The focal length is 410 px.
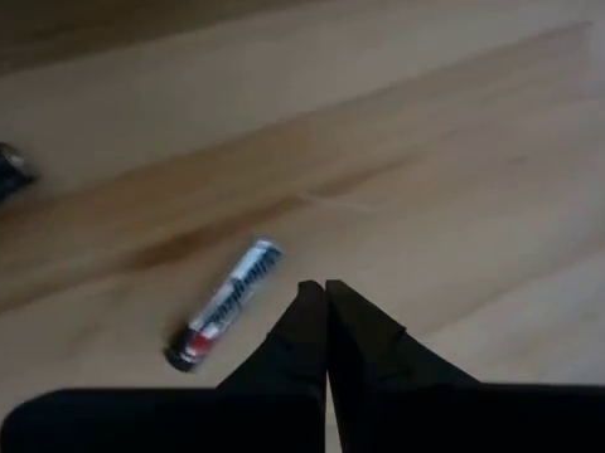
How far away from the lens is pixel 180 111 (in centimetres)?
9.6

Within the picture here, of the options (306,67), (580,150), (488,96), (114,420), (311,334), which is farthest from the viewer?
(580,150)

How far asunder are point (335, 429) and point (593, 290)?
13.3 centimetres

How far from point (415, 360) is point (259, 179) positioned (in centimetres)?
6.4

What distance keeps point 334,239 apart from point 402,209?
0.03 m

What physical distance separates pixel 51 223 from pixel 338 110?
78mm

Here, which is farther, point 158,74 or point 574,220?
point 574,220

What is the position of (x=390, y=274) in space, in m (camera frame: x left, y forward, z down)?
(-0.029, 0.140, 0.016)

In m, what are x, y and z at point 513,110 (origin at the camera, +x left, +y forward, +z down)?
(-0.069, 0.137, -0.038)

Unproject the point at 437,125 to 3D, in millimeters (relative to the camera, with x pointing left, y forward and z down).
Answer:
(-41, 127, -31)

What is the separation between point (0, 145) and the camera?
82 millimetres

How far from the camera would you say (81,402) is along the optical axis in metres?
0.03

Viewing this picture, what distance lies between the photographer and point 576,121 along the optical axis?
0.15 metres

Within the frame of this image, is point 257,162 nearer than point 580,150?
Yes

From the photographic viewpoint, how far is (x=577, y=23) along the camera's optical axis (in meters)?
0.14

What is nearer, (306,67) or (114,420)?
(114,420)

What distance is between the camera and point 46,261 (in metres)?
0.10

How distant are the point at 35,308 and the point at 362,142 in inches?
3.84

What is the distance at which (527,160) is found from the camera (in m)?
0.15

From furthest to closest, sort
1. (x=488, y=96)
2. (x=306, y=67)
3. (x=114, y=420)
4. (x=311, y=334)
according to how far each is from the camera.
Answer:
(x=488, y=96) > (x=306, y=67) > (x=311, y=334) > (x=114, y=420)

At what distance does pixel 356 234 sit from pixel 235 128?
51 mm

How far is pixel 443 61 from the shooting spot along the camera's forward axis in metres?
0.12

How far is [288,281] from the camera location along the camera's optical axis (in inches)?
4.90
